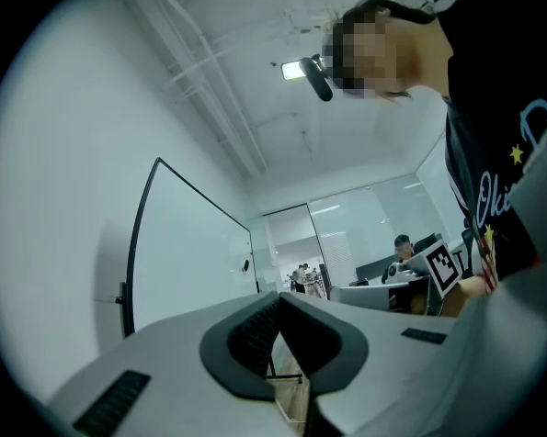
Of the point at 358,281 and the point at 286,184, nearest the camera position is the point at 358,281.
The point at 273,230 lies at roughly two hundred fifty-eight centimetres from the camera.
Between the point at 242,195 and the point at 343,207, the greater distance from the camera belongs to the point at 242,195.
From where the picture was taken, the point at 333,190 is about two hundred twenty-one centimetres away.
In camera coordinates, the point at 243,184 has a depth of two hundred sixty-five centimetres.
